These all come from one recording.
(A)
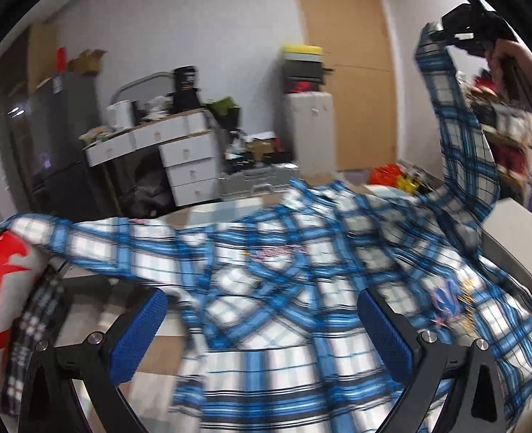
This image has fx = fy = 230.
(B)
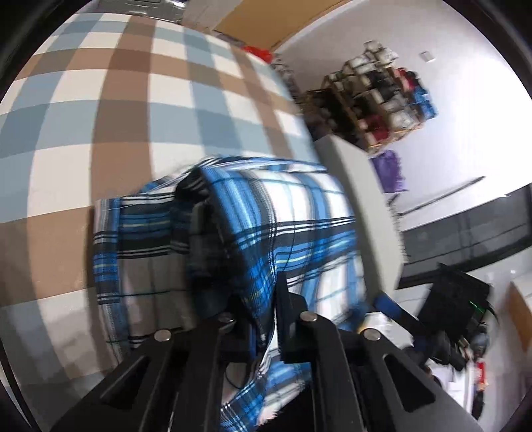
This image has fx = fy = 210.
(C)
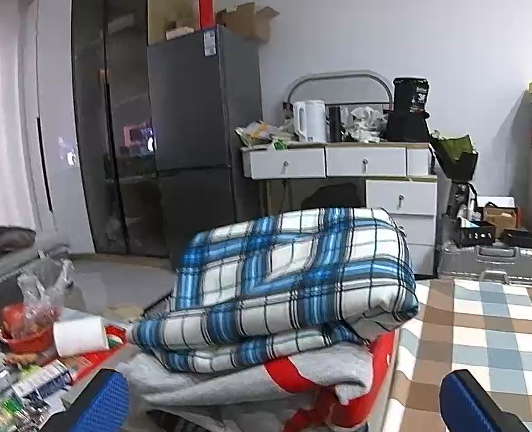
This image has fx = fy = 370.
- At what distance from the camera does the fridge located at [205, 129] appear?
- About 1.72 meters from the camera.
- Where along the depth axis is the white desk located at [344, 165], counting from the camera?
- It's 1.56 meters away.
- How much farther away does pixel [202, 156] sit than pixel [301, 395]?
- 1.53 meters behind.
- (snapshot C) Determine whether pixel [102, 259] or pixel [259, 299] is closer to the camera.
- Pixel [259, 299], I think.
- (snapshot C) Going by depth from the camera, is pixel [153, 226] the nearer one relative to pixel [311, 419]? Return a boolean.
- false
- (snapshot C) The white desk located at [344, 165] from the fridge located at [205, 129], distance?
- 0.67 meters or so.
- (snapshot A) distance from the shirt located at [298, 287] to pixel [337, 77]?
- Somewhere around 1.78 meters.
